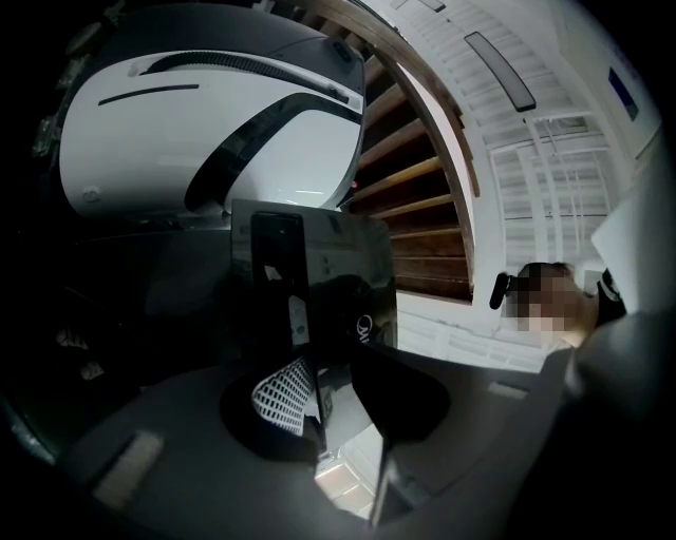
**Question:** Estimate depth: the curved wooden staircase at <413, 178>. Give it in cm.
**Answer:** Looks like 115.5 cm.

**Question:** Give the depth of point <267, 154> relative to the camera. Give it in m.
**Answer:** Looks like 0.301 m.

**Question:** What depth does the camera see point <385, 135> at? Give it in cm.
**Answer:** About 99.1 cm.

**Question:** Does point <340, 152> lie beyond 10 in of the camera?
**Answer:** Yes

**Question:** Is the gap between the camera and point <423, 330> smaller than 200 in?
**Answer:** Yes

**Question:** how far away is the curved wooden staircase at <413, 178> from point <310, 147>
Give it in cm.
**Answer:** approx 116.9 cm

